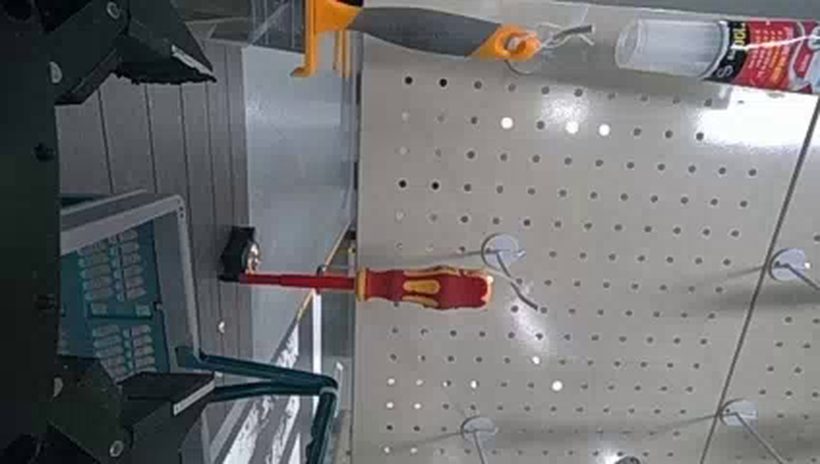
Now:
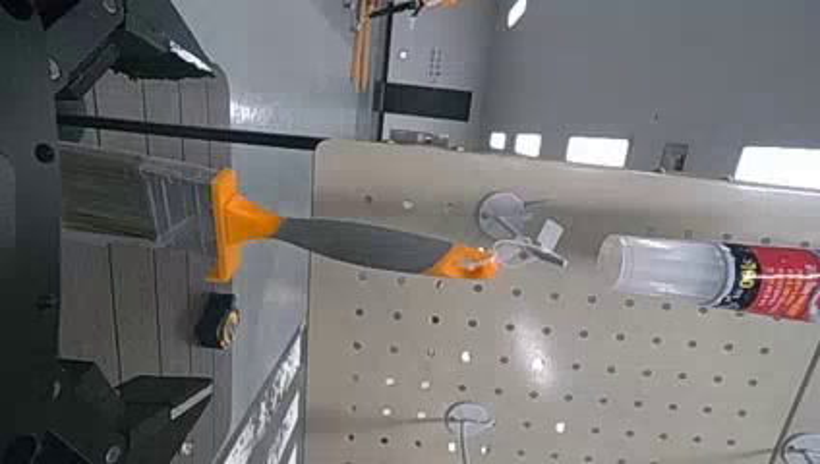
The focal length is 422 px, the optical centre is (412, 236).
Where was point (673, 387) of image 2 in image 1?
[678, 210]
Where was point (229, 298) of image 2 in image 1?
[249, 231]
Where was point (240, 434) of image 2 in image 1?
[245, 418]
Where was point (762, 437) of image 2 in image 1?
[753, 256]
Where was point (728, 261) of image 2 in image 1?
[723, 33]
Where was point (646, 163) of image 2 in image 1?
hidden
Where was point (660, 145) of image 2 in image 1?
hidden
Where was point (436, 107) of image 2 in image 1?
hidden
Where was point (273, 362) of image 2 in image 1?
[273, 349]
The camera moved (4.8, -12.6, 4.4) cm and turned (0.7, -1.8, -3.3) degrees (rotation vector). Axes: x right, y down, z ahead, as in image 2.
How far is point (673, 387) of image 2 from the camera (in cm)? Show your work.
In image 1: (678, 210)
Lens distortion: small
Without the rotation = (678, 210) rotated by (-0.7, 1.8, 3.3) degrees = (698, 231)
Parallax in y = 231 − 387 = -156 px
Pixels from centre = 231 − 236 = -5 px
Depth = (focal length × move down − pixels from centre × move ahead) / parallax = (422 × (-12.6) − (-5) × 4.4) / (-156) = (-5317.2 − (-22)) / (-156) = -5295.2 / (-156) = 33.9 cm
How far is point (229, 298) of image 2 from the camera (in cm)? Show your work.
In image 1: (249, 231)
Lens distortion: small
Without the rotation = (249, 231) rotated by (-0.7, 1.8, 3.3) degrees = (264, 227)
Parallax in y = 227 − 298 = -71 px
Pixels from centre = 227 − 236 = -9 px
Depth = (focal length × move down − pixels from centre × move ahead) / parallax = (422 × (-12.6) − (-9) × 4.4) / (-71) = (-5317.2 − (-39.6)) / (-71) = -5277.6 / (-71) = 74.3 cm
